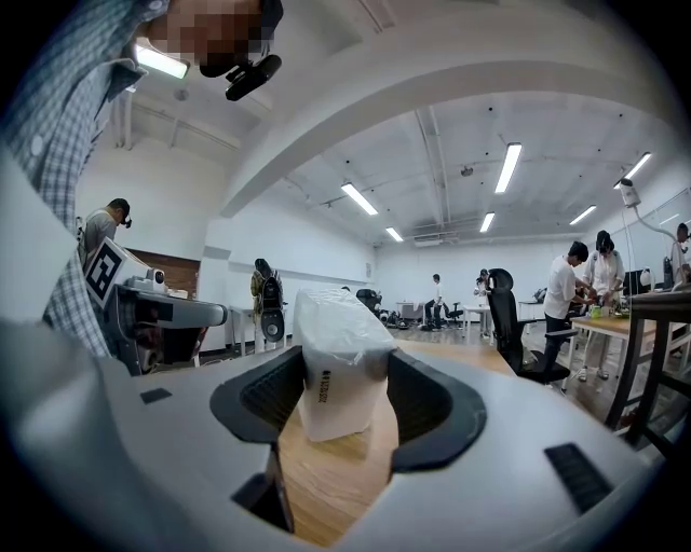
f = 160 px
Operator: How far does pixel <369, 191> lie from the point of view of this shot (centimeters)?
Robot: 354cm
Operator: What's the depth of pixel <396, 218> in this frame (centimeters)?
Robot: 477cm
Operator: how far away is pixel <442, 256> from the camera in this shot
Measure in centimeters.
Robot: 512cm
